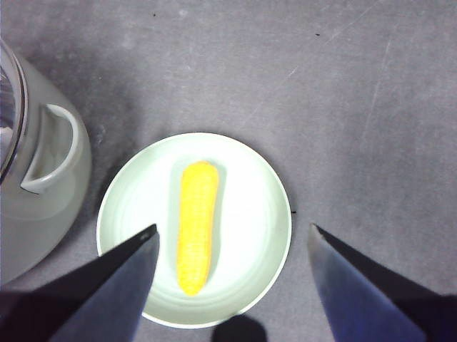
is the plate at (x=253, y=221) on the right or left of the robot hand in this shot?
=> right
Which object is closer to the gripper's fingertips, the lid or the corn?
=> the corn
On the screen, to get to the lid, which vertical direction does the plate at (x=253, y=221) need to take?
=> up
